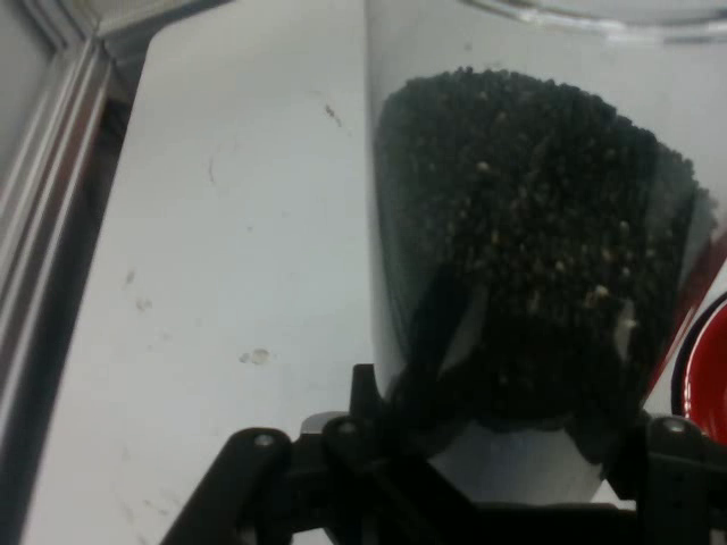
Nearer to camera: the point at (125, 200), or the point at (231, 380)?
The point at (231, 380).
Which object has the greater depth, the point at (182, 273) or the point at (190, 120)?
The point at (190, 120).
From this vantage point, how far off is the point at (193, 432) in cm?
~42.8 cm.
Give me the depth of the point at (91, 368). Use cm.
~49.3 cm.
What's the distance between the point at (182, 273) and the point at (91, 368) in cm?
~9.3 cm.
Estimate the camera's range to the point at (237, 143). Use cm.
~60.6 cm.
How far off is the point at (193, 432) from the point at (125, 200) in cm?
~26.5 cm.
